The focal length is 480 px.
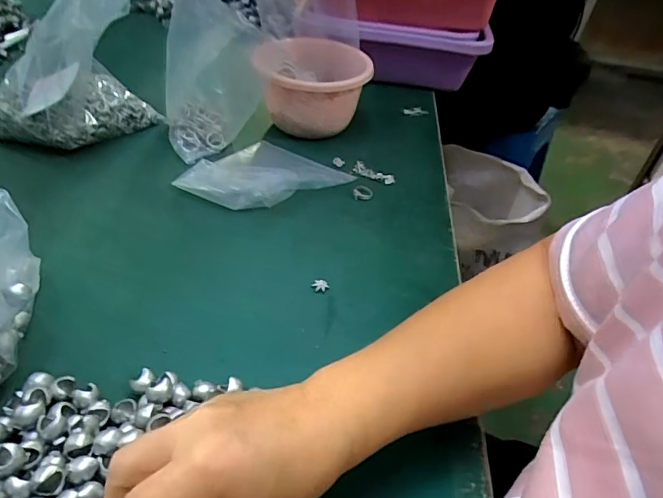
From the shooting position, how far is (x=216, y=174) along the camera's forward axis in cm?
51.7

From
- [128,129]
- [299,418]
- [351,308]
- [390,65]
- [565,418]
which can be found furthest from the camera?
[390,65]

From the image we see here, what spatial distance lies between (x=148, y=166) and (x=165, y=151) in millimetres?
37

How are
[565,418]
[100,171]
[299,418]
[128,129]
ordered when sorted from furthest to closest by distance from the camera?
1. [128,129]
2. [100,171]
3. [299,418]
4. [565,418]

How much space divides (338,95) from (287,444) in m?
0.428

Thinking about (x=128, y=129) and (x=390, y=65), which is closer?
(x=128, y=129)

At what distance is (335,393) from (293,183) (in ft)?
0.942

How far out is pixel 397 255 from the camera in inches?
18.57

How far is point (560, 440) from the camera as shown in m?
0.219

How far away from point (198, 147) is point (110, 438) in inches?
15.11

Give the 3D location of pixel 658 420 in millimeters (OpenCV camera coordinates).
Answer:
(125, 65, 182)

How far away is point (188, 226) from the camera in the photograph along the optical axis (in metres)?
0.480

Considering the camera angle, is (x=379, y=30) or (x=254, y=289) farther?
(x=379, y=30)

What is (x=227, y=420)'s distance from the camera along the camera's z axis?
0.234 metres

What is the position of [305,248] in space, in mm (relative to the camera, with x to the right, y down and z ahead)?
(-25, 0, 464)

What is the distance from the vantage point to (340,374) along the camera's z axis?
0.274 meters

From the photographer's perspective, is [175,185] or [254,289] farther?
[175,185]

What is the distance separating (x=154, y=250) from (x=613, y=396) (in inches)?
15.17

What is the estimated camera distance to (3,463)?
26.4 cm

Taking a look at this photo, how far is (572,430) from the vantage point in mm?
216

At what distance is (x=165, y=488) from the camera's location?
21.5 cm

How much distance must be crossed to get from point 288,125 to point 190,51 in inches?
5.91

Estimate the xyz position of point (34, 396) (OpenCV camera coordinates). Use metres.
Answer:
(-0.193, 0.095, 0.309)
